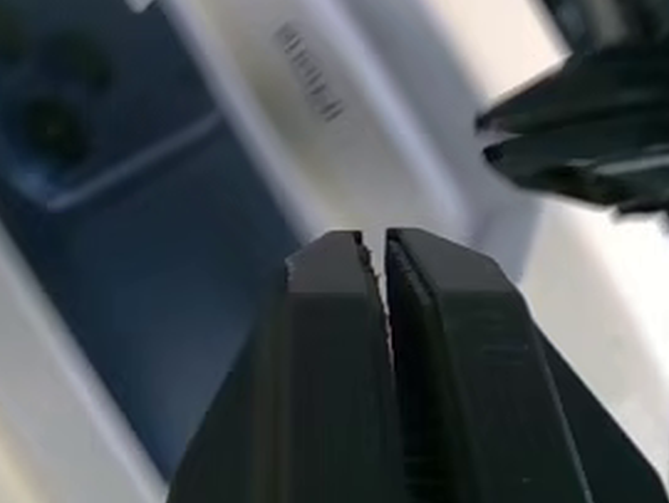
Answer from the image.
The spot at <268, 18> is how far from the camera, in cm? 29.8 cm
Depth reading at the spot at <144, 469>, in cm? 16.9 cm
How far does the camera sit from the spot at <630, 139>, in cm? 20.9 cm
Estimate, in the real 3D scene, the distance from the spot at <26, 258> to the spot at <268, 18>. (Unit: cm) 15.9 cm
Estimate the real-world distance between the spot at <38, 452> and the spot at <144, 469>. (Unit: cm) 1.8 cm
Give the 3D distance separating the spot at <576, 249> and the spot at <362, 363>. (Unit: cm) 43.9 cm
